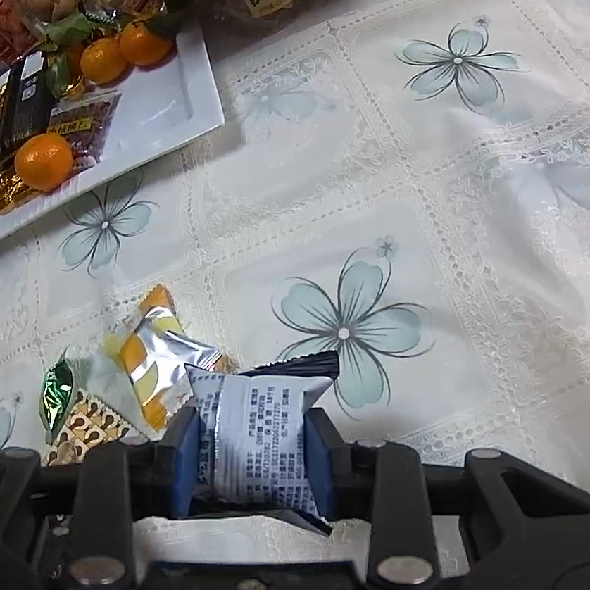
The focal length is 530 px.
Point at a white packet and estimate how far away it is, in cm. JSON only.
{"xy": [250, 444], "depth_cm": 13.4}
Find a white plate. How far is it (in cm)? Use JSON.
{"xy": [168, 104], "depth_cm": 35.7}
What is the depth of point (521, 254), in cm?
22.7
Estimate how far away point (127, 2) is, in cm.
36.2
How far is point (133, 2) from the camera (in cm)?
36.1
